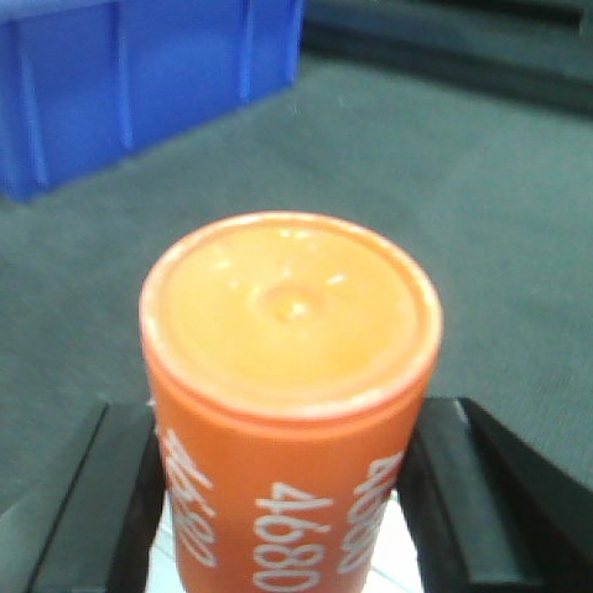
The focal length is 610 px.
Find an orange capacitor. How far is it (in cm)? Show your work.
Position in the image: (292, 333)
Edges: (152, 402), (422, 402)
Span in pixels = 422 - 152 = 270 px
True span ≈ 3.7 cm
Depth = focal length × true span / span in pixels = 610 × 3.7 / 270 = 8.4 cm
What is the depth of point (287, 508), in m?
0.083
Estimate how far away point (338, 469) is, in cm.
8.0
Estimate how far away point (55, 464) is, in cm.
8.9
